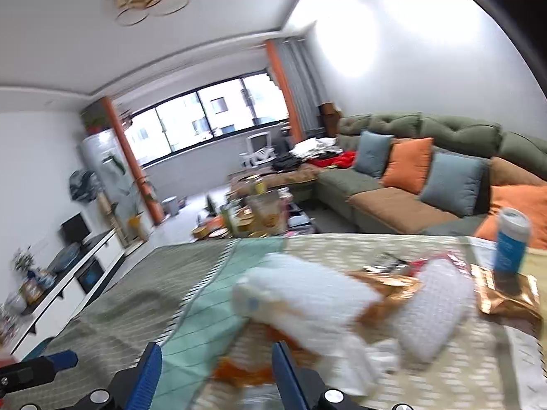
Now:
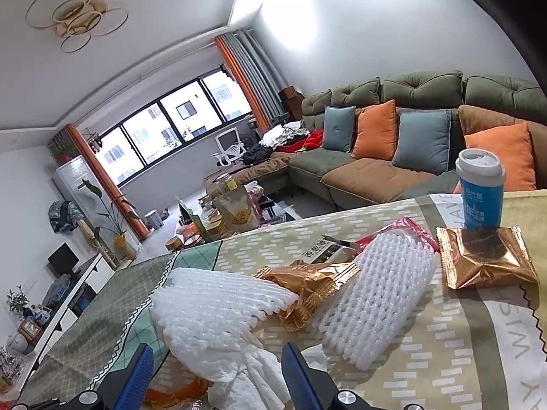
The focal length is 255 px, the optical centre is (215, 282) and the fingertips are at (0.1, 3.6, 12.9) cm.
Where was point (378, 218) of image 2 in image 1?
[428, 247]
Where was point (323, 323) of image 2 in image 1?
[395, 322]
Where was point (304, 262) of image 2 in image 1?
[370, 270]
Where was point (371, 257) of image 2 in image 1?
[429, 277]
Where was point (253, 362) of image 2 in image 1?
[349, 345]
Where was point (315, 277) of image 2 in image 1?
[392, 284]
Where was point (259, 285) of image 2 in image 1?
[350, 281]
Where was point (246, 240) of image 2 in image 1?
[312, 241]
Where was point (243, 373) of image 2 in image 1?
[344, 353]
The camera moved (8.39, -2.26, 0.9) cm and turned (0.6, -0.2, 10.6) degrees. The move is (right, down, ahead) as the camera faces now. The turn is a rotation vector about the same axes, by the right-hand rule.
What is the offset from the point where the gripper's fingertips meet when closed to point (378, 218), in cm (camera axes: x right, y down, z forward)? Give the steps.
Same point in image 1: (428, 247)
Lens distortion: too large to triangulate
Depth by eye ≈ 23.2 cm
Right of the camera ≈ 18.0 cm
Down from the camera ≈ -7.1 cm
From the fingertips = (right, down, depth) − fingertips = (18.0, -7.1, 23.2) − (0.1, 3.6, 12.9) = (17.9, -10.7, 10.3) cm
Between the fingers? no
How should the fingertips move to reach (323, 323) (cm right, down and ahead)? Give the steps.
Same point in image 1: (395, 322)
Lens distortion: too large to triangulate
Depth by eye ≈ 16.7 cm
Right of the camera ≈ 7.6 cm
Down from the camera ≈ 2.9 cm
From the fingertips = (right, down, depth) − fingertips = (7.6, 2.9, 16.7) − (0.1, 3.6, 12.9) = (7.5, -0.7, 3.8) cm
Between the fingers? no
